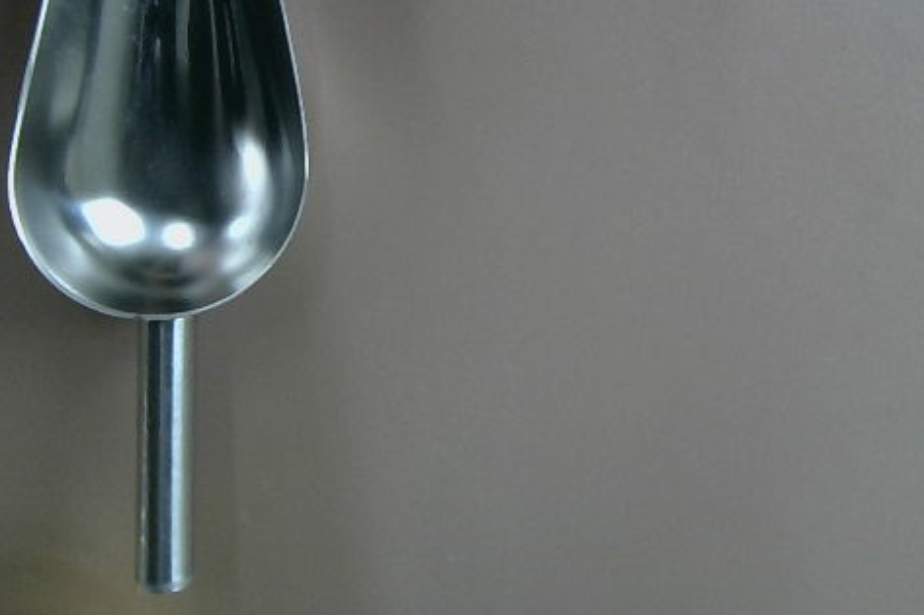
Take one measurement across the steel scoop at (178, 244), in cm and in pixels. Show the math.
True span ≈ 8.6 cm
Edge pixels: (13, 214), (274, 262)
Apparent span = √((274 − 13)² + (262 − 214)²) = 265 px
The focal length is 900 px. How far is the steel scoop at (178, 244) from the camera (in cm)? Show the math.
Depth = focal length × true span ÷ apparent span = 900 × 8.6 ÷ 265 = 29.2 cm
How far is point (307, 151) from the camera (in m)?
0.315
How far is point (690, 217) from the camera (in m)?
0.368
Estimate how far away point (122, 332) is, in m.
0.350
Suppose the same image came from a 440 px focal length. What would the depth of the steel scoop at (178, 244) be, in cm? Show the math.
Depth = focal length × true span ÷ apparent span = 440 × 8.6 ÷ 265 = 14.3 cm
